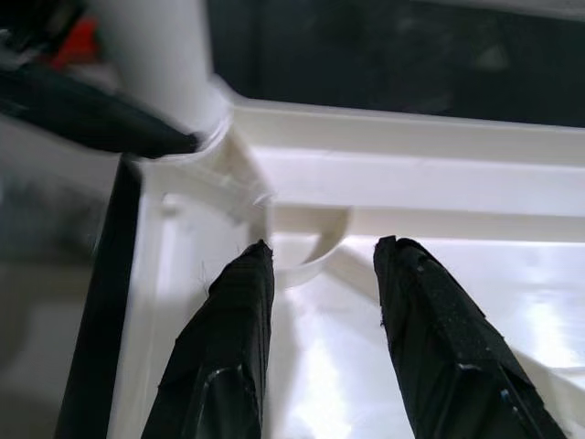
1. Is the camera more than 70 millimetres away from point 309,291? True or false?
true
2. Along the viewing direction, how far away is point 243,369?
About 62 millimetres from the camera.
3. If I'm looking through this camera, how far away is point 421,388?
About 70 millimetres.
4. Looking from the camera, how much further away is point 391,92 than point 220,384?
Around 183 millimetres, I think.
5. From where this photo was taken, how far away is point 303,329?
It's 163 millimetres away.
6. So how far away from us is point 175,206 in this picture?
That's 179 millimetres.
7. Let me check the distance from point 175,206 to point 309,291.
About 76 millimetres, straight-line.
